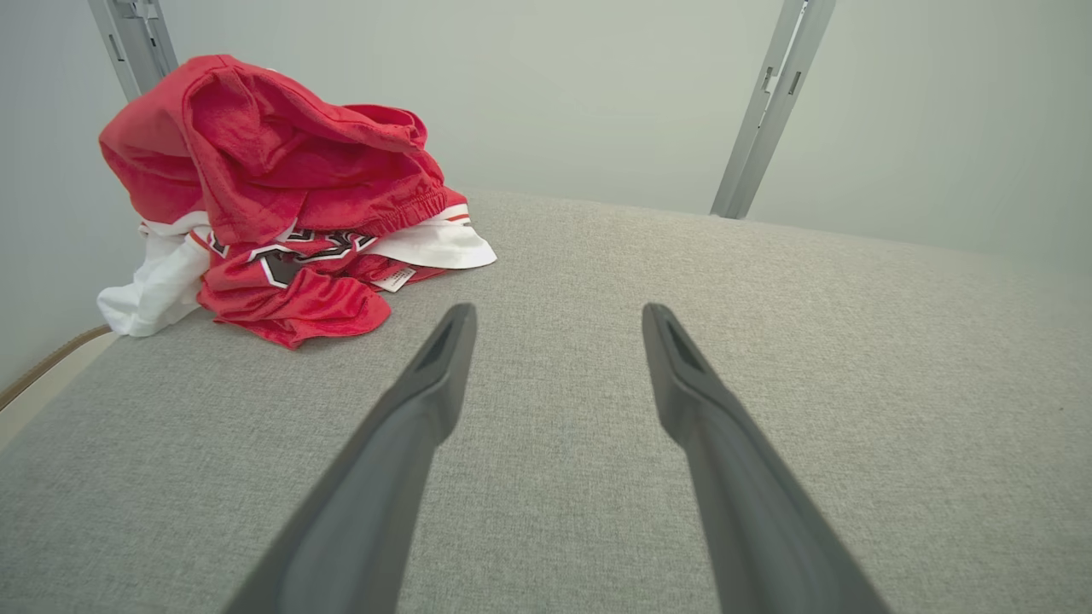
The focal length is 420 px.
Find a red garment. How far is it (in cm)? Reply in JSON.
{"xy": [229, 146], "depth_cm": 21.5}
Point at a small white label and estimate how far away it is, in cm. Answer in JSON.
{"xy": [392, 282], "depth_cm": 31.4}
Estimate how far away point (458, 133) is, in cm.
73.6
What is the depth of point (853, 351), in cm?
30.6
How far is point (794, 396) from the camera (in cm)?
26.8
